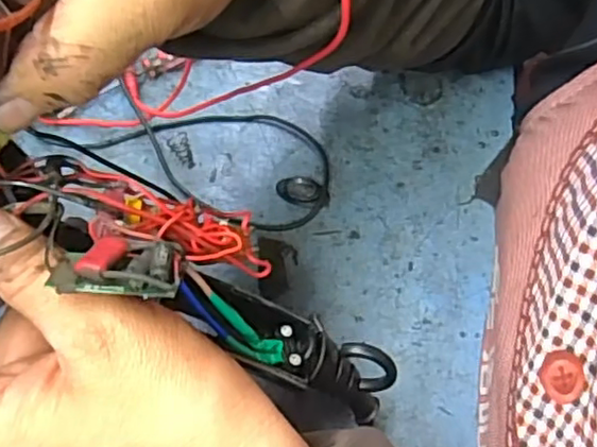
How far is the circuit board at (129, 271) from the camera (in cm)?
21.3
